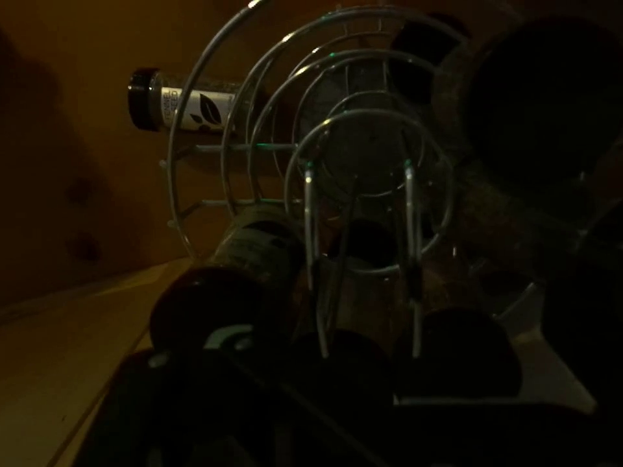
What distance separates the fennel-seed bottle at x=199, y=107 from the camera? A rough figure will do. The distance from the camera to the fennel-seed bottle at x=199, y=107 is 34 cm.
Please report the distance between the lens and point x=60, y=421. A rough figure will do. Point x=60, y=421 has a depth from the camera of 25 cm.
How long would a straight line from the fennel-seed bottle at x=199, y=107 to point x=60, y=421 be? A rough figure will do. The direct distance between the fennel-seed bottle at x=199, y=107 and point x=60, y=421 works out to 21 cm.
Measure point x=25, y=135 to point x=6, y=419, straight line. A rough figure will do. The segment joining point x=25, y=135 and point x=6, y=419 has a length of 24 cm.
